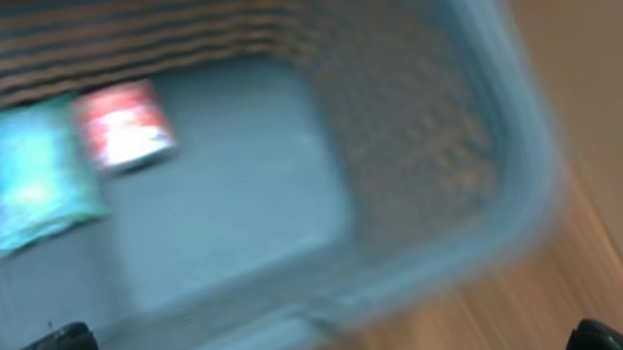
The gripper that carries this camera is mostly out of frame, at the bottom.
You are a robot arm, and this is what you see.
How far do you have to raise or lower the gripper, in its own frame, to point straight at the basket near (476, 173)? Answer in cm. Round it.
The up/down move of the end effector in its own frame that lines it up with the basket near (476, 173) is 5 cm down.
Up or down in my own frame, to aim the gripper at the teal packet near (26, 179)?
In the gripper frame, the vertical direction toward the teal packet near (26, 179) is down.
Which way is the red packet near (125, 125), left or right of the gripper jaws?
Measured against the claw, the red packet near (125, 125) lies left.
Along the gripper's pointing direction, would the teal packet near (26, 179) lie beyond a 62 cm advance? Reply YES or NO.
NO
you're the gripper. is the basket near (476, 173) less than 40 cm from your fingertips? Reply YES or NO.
YES
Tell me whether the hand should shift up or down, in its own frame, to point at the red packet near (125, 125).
To aim directly at the red packet near (125, 125), the end effector must shift, in its own frame, down.
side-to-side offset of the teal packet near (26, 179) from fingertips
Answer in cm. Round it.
In the left-right direction, the teal packet near (26, 179) is displaced from the claw by 26 cm left.
